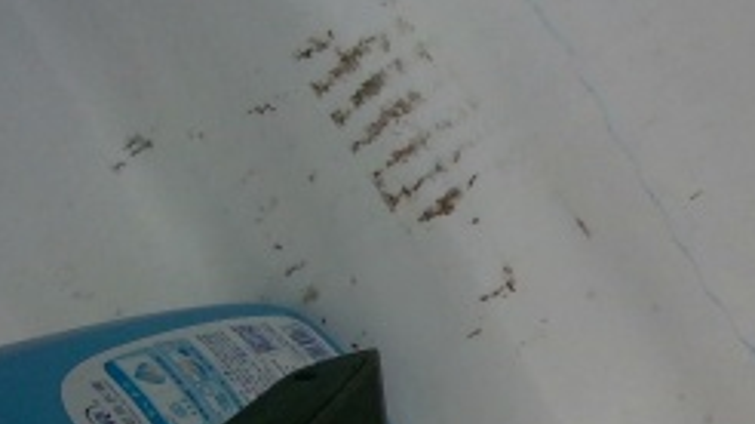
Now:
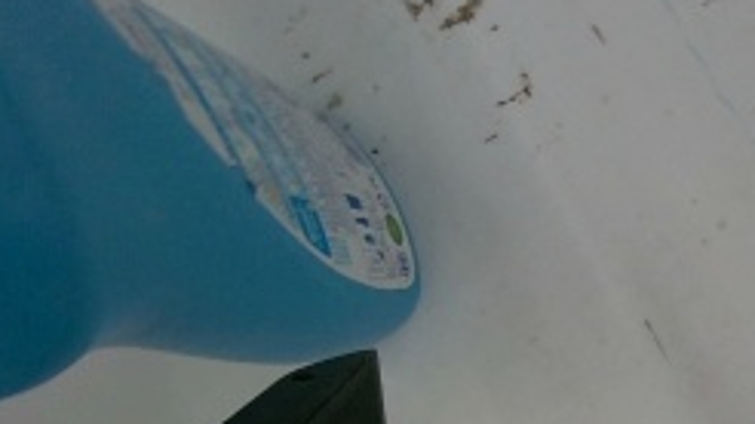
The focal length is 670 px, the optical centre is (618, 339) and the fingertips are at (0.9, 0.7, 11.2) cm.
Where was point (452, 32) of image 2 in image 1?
[432, 224]
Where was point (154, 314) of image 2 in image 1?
out of view
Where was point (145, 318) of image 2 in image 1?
out of view
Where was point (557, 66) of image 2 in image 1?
[541, 260]
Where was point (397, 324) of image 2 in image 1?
out of view
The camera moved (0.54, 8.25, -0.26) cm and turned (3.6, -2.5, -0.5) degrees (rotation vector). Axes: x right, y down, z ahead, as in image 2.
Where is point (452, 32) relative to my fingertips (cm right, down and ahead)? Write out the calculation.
In image 1: (432, 224)
Lens distortion: small
With the camera's turn undone = (432, 224) rotated by (-3.6, 2.5, 0.5) degrees = (465, 266)
Shift in y = 266 - 32 = 234 px
Pixels from centre = 266 - 339 = -73 px
Depth = (focal length × move down - pixels from centre × move ahead) / shift = (670 × 8.25 - (-73) × (-0.26)) / 234 = (5527.5 - 18.98) / 234 = 5508.52 / 234 = 23.5 cm
Right of the camera ≈ -5.9 cm
Down from the camera ≈ -10.9 cm
Offset = (right, down, depth) - fingertips = (-5.9, -10.9, 23.5) - (0.9, 0.7, 11.2) = (-6.8, -11.6, 12.3) cm
Between the fingers? no
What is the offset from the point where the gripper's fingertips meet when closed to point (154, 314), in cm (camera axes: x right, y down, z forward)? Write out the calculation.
In image 1: out of view, so can't triangulate
Depth ≈ 12.1 cm
Right of the camera = (x - centre x) × depth / focal length = (154 - 618) × 12.1 / 670 = -8.4 cm
Down from the camera = (y - centre y) × depth / focal length = (314 - 339) × 12.1 / 670 = -0.5 cm
Offset = (right, down, depth) - fingertips = (-8.4, -0.5, 12.1) - (0.9, 0.7, 11.2) = (-9.3, -1.2, 0.9) cm
Between the fingers? no
